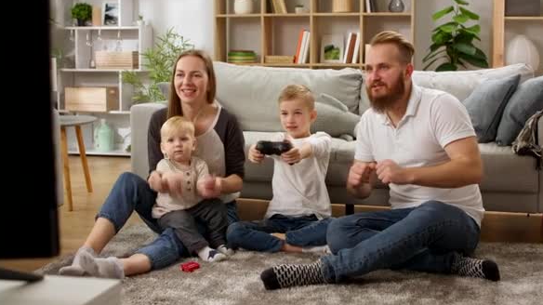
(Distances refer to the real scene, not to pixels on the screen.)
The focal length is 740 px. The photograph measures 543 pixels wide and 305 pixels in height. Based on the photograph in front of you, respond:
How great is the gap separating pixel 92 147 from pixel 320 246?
14.1 ft

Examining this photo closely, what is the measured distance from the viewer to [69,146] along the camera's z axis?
678cm

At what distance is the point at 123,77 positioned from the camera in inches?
250

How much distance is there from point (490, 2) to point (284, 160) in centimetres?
372

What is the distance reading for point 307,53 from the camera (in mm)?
6135

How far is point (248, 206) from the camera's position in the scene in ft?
13.0

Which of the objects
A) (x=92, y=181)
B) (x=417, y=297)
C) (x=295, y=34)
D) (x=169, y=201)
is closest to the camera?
(x=417, y=297)

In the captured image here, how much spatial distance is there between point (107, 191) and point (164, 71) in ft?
5.74

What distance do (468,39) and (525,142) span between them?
8.63 feet

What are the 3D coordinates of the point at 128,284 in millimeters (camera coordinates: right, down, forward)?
(-469, 432, 2417)

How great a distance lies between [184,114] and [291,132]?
1.46ft

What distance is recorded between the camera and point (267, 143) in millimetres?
2883

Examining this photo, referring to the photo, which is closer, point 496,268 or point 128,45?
point 496,268

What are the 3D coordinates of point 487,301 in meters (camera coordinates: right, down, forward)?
(0.66, 0.45, 2.23)

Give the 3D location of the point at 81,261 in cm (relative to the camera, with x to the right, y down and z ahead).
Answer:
(-62, 35, 238)

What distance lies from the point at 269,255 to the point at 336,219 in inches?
14.2

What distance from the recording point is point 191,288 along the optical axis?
2374 millimetres

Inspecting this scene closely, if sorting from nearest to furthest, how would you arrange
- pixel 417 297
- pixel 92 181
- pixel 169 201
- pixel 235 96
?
pixel 417 297 < pixel 169 201 < pixel 235 96 < pixel 92 181

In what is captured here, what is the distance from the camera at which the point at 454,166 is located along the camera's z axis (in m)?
2.32

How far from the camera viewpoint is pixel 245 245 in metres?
2.84

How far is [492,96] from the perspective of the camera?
3359mm

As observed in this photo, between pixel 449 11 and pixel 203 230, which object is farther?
pixel 449 11

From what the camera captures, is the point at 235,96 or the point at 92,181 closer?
the point at 235,96
